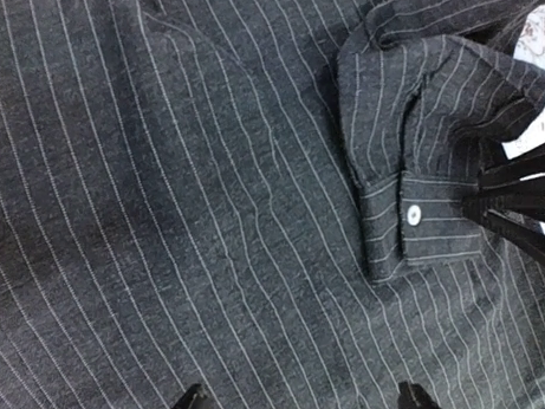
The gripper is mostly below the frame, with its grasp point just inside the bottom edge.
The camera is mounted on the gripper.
- forward reach from the jaw tips to the cloth at (160, 150): 7.7 centimeters
- forward reach from the jaw tips to the sleeve at (433, 91): 14.3 centimeters
- in-plane offset from the gripper's centerline to the cloth at (160, 150): 5.6 centimeters to the left, 4.1 centimeters up
- Hand cam up/down from the tool axis for the sleeve at (433, 91): up
